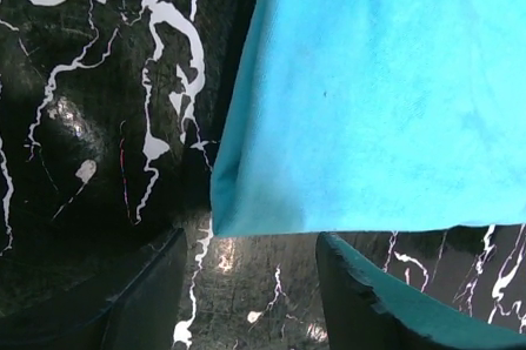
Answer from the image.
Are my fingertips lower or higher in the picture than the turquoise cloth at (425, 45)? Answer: In the picture, the fingertips appear lower than the turquoise cloth at (425, 45).
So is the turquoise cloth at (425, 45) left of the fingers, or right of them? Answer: To bring the tool in line with the turquoise cloth at (425, 45), nudge it right.
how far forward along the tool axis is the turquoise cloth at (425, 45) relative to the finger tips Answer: Along where the gripper points, the separation between its tips and the turquoise cloth at (425, 45) is 57mm.
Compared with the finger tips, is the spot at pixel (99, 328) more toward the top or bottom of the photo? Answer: The spot at pixel (99, 328) is nearer the bottom of the photo than the finger tips.
